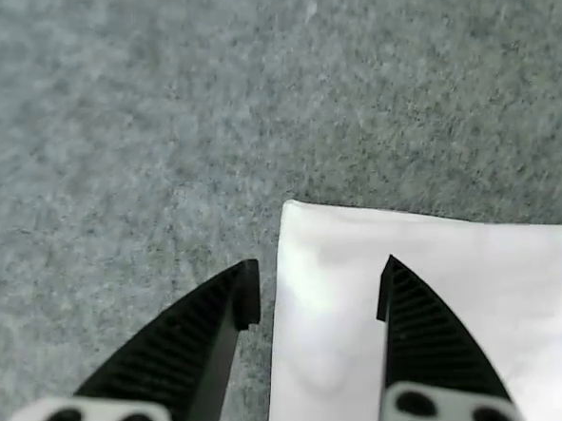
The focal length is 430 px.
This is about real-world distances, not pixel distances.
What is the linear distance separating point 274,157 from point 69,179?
0.071m

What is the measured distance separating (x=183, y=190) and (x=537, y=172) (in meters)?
0.131

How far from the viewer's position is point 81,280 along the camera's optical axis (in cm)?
15.7

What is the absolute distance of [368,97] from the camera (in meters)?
0.151

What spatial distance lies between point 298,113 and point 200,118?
0.111ft

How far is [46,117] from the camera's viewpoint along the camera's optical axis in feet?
0.468

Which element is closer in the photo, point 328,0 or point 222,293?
point 222,293

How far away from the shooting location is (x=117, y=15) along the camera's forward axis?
13.8 cm

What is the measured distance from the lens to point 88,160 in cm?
14.7

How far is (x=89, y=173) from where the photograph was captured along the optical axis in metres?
0.148

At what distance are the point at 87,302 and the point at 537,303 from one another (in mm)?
167

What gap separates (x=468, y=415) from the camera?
7.5cm

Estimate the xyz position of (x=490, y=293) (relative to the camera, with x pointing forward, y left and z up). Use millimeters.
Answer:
(164, -78, -31)

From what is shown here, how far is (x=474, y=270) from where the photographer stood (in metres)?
0.164

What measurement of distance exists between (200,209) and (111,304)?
48 millimetres

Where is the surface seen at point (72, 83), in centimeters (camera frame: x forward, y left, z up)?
(14.1, 6.9, 4.2)

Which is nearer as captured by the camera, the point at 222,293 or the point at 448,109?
the point at 222,293

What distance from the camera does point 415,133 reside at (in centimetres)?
15.6

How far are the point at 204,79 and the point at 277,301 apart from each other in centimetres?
8.5

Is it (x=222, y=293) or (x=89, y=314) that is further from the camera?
(x=89, y=314)

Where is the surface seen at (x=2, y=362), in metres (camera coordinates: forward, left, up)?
(0.161, 0.104, -0.057)
